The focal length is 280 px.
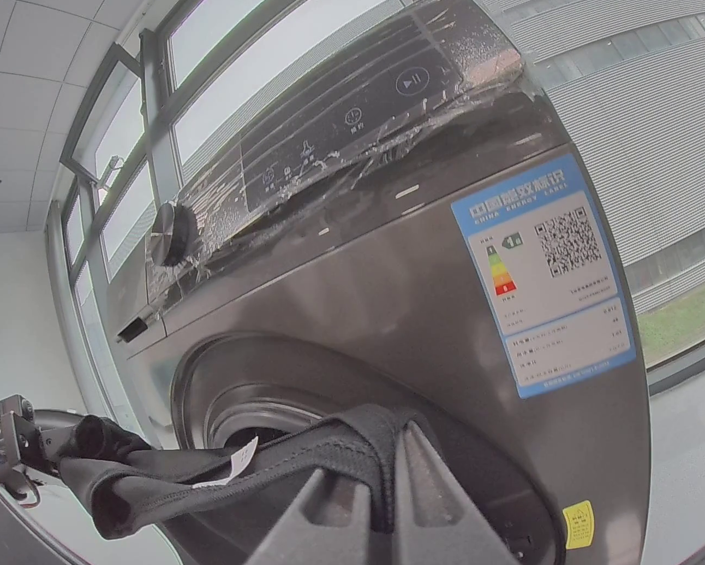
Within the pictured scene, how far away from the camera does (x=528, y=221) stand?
0.382 ft

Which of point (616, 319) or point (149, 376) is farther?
point (149, 376)

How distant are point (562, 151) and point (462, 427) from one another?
15.9 centimetres

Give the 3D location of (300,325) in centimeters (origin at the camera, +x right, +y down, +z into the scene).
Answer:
(-3.5, 2.9, 18.8)

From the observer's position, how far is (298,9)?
97.6 cm

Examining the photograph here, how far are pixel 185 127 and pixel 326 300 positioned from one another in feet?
5.880

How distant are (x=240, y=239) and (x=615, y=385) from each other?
24.1 cm

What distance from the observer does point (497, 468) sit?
148mm

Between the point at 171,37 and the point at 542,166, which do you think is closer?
the point at 542,166

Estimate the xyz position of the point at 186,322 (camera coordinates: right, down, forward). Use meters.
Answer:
(-0.159, 0.039, 0.252)

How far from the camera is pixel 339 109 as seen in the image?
0.478ft

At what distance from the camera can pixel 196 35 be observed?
4.135ft

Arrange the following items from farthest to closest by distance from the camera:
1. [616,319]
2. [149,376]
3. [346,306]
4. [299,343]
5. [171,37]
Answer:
1. [171,37]
2. [149,376]
3. [299,343]
4. [346,306]
5. [616,319]

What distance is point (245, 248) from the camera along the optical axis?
192 mm

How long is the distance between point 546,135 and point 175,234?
0.266 m

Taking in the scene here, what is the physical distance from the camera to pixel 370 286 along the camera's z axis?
0.159 meters

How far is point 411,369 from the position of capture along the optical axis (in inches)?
6.19

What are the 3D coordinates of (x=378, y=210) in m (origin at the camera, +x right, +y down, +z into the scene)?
(0.014, -0.038, 0.148)

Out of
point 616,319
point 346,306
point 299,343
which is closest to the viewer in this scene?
point 616,319

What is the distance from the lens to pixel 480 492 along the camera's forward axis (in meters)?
0.156

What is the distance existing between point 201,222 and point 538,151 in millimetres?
236

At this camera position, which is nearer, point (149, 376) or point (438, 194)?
point (438, 194)

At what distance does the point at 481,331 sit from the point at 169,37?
2.525 metres
